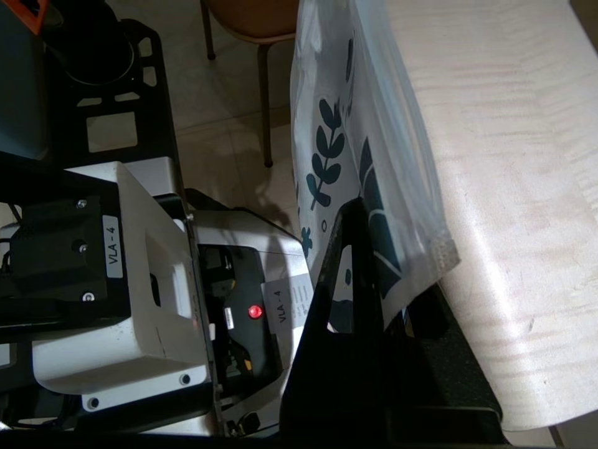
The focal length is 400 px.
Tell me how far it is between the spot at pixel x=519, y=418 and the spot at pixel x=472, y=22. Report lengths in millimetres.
Roughly 346 millimetres
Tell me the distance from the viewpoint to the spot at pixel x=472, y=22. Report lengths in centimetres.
Roughly 37.0 centimetres
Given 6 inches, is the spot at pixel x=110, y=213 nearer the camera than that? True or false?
False
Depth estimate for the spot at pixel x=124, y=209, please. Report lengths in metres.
Roughly 0.281 metres
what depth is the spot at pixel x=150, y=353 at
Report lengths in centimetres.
Roughly 27.1 centimetres
